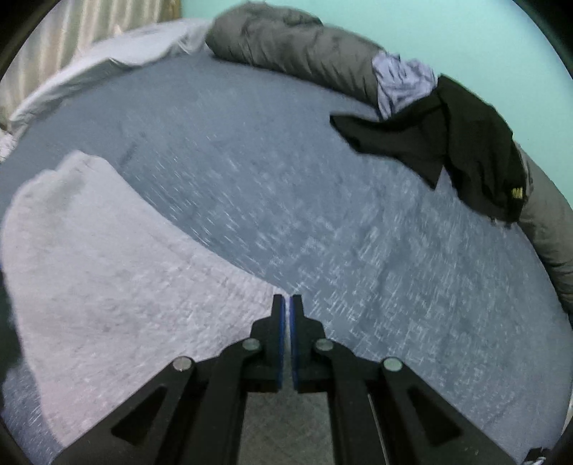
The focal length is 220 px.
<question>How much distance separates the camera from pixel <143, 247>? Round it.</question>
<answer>~18 centimeters</answer>
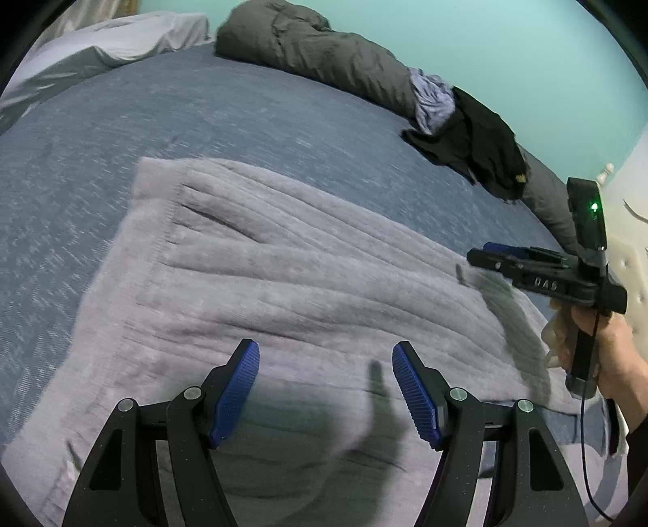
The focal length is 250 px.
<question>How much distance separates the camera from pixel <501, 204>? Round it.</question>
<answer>~57 centimeters</answer>
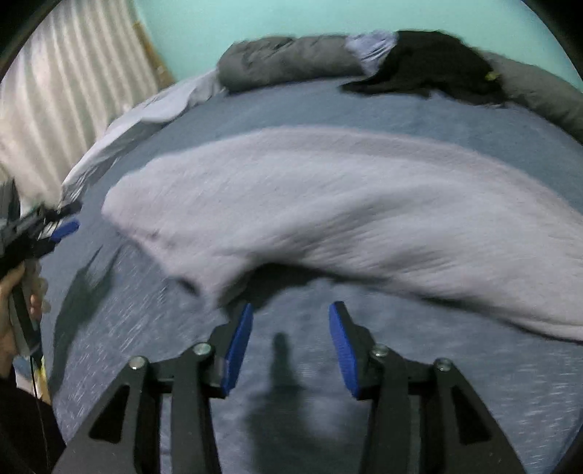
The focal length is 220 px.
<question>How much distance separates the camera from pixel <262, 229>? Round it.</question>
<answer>~16 centimeters</answer>
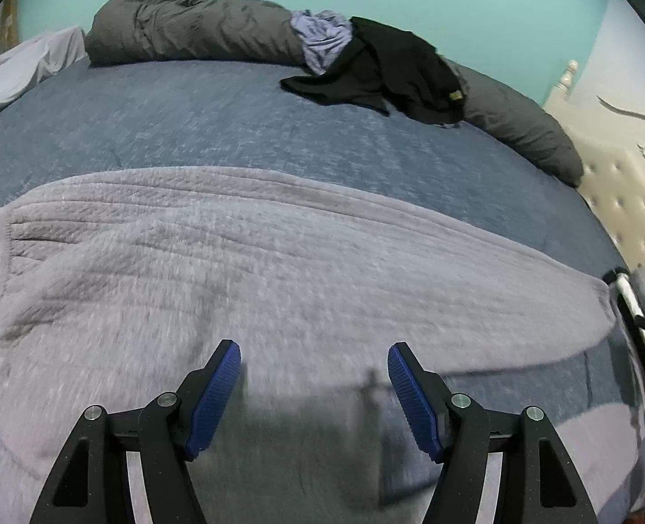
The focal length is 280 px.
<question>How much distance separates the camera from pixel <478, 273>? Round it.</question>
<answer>~25 centimeters</answer>
